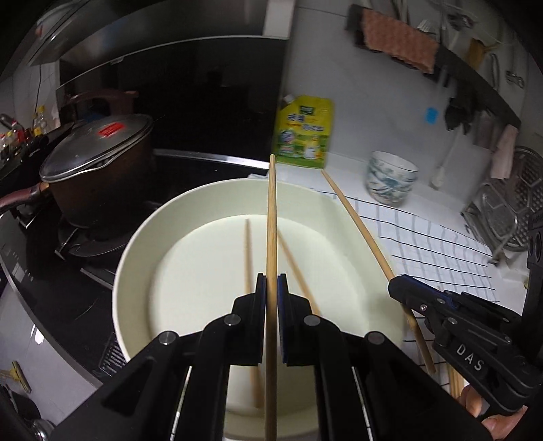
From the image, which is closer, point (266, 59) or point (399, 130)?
point (266, 59)

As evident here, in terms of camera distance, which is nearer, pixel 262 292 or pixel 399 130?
pixel 262 292

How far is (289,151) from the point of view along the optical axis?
0.474m

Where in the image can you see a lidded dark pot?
(95, 170)

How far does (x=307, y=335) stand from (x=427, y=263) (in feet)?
1.243

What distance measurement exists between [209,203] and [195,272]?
9.4 cm

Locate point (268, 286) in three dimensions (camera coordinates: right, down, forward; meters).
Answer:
(-0.001, 0.033, 0.115)

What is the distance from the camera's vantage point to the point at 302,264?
0.849 feet

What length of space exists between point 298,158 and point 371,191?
7.49 inches

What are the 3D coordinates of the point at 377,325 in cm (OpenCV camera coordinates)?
(11.8, 10.9, 19.1)

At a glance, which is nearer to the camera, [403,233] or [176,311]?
[176,311]

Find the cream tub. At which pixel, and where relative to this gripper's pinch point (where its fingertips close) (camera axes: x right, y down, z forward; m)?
[136,237], offset (-0.139, -0.024, 0.051)

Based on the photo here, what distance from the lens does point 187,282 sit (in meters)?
0.219

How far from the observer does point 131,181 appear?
216 mm

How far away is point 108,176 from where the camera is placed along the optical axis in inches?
6.99

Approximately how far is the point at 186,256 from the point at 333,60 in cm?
48.6

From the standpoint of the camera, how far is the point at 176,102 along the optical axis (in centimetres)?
38.5

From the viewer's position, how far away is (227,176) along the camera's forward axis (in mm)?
429

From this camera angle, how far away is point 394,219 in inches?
14.67
